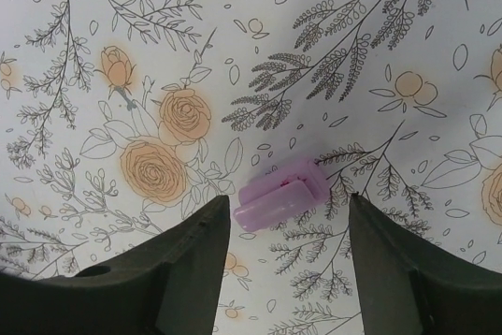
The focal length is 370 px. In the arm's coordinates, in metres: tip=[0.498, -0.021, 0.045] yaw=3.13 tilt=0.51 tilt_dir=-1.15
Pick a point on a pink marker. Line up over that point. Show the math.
Pink marker: at (295, 188)
Going straight down, the gripper lands at: (297, 188)
Error right in the picture: about -0.001 m
Error up in the picture: about 0.000 m
Picture right, in the arm's axes = (cos(yaw), sin(yaw)) = (cos(3.13), sin(3.13)) = (-1.000, 0.012)
Picture up, in the arm's axes = (-sin(yaw), cos(yaw)) = (-0.012, -1.000)
Move = error right * picture right + error up * picture up = -0.001 * (-1.000, 0.012) + 0.000 * (-0.012, -1.000) = (0.001, 0.000) m
Goal = tip + move = (0.498, -0.021) + (0.001, 0.000) = (0.499, -0.021) m
Length of the move = sqrt(0.001^2 + 0.000^2) = 0.001 m
Lined up before the move (within 0.02 m)? 0.001 < 0.02, so yes
